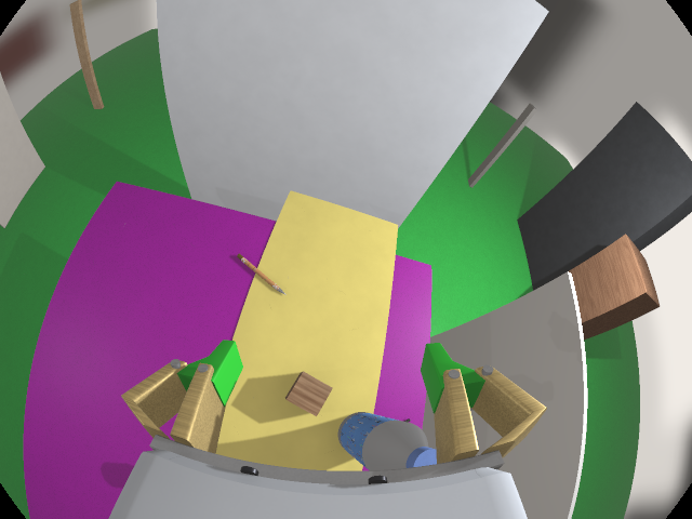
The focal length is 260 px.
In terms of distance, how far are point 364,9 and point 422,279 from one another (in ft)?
1.654

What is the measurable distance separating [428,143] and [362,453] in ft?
1.874

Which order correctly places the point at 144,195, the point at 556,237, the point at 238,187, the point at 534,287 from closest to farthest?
the point at 144,195 < the point at 238,187 < the point at 556,237 < the point at 534,287

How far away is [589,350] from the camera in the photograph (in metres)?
1.407

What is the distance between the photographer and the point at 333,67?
1.288 ft

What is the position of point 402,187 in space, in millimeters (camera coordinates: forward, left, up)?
(641, -148, 188)

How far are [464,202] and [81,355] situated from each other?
1.996 metres

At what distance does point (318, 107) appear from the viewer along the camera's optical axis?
476 mm

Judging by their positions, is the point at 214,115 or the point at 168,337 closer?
the point at 168,337

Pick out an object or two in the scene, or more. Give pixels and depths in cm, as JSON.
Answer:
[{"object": "pen", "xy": [260, 274], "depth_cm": 38.0}, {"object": "bottle", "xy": [385, 442], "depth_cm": 19.5}, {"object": "block", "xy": [308, 394], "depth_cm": 28.6}]

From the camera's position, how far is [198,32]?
31.3cm

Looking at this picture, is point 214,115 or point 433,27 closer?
point 433,27

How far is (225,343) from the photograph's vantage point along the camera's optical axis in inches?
4.17

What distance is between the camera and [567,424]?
29.8 cm

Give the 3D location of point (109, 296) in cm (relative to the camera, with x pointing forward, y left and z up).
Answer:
(29.3, 39.1, -6.2)

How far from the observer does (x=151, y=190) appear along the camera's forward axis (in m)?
0.400

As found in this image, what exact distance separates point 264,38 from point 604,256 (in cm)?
151.8

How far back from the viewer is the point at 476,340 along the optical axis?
698mm
